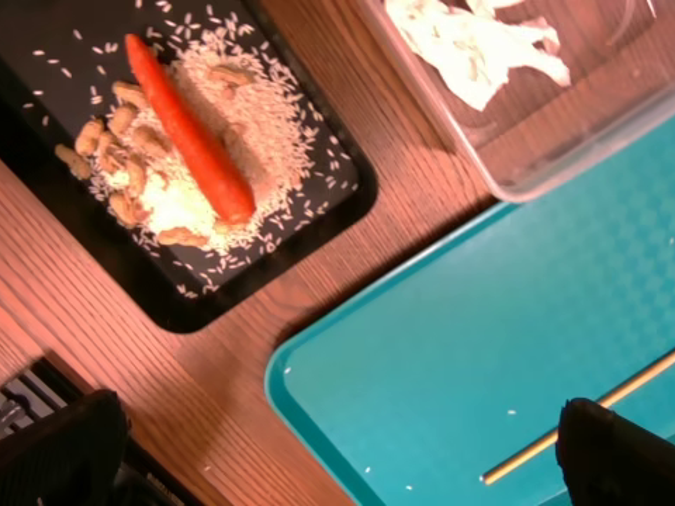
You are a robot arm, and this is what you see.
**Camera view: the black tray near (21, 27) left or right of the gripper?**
I'm going with left.

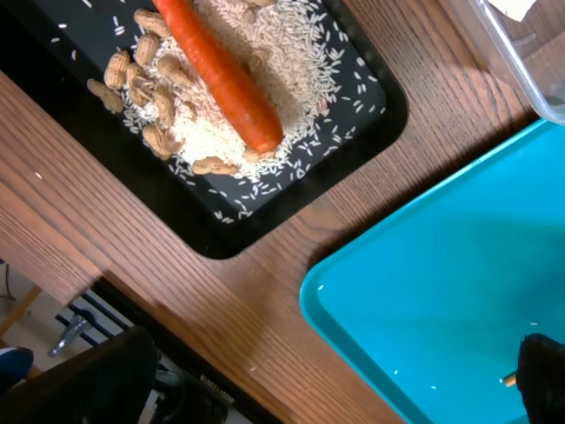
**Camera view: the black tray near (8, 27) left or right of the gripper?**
I'm going with left.

